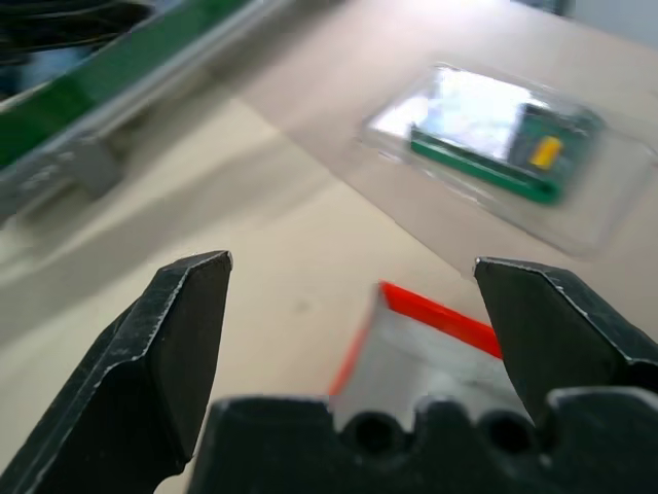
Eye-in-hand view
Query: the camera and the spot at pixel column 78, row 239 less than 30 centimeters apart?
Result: Nope
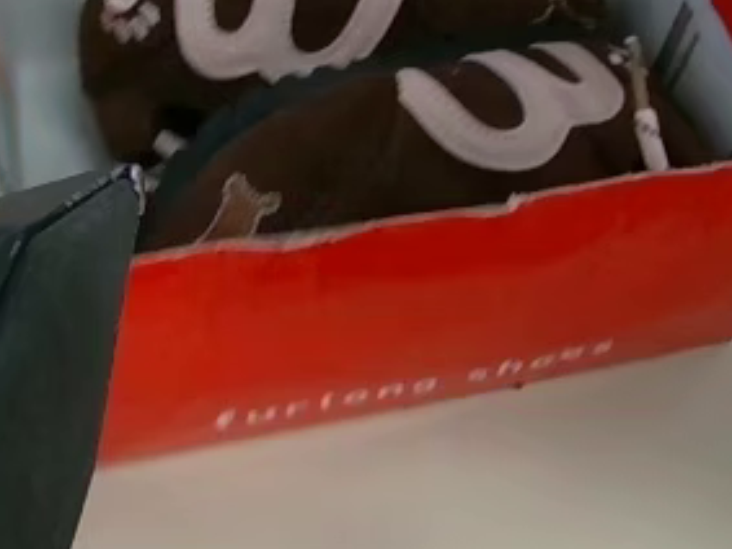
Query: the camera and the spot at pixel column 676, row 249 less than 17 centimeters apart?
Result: Nope
